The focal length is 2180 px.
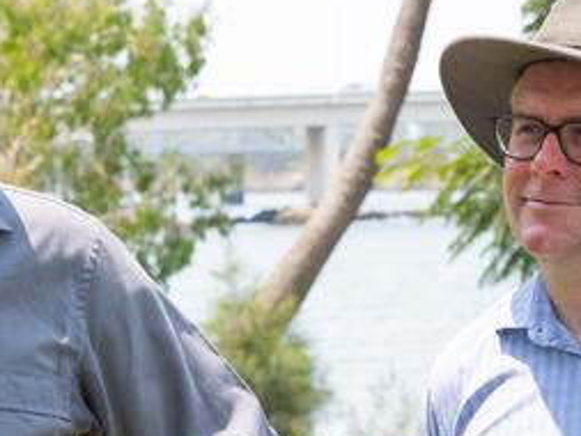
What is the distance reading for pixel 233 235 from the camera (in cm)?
2474

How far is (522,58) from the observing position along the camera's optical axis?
389 cm

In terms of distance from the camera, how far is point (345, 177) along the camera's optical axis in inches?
752

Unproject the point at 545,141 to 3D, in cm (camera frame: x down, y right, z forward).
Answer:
(-13, 43, 373)

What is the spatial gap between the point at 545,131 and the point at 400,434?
15288mm

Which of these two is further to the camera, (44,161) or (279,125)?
(279,125)

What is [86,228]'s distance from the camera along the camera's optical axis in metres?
3.54

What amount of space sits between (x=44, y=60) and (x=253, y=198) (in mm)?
41582

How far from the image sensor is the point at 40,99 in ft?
73.1

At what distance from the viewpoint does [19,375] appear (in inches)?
132

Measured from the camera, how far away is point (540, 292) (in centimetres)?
391

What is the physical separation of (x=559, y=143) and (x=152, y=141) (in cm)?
4104

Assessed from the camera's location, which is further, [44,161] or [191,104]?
[191,104]

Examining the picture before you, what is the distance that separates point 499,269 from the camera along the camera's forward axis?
13444 mm

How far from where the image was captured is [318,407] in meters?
18.3

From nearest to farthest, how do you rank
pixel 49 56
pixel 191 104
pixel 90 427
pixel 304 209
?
pixel 90 427 → pixel 49 56 → pixel 191 104 → pixel 304 209

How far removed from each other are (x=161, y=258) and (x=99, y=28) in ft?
8.74

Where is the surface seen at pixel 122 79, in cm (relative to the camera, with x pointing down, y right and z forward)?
(-143, -172, 2239)

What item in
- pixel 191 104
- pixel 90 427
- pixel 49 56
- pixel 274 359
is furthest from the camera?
pixel 191 104

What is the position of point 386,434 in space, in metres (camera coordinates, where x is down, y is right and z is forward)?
(1.88, 0.83, 18.91)

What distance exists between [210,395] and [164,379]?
0.09 m

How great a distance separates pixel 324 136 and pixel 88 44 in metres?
24.8

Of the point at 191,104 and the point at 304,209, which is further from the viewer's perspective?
the point at 304,209
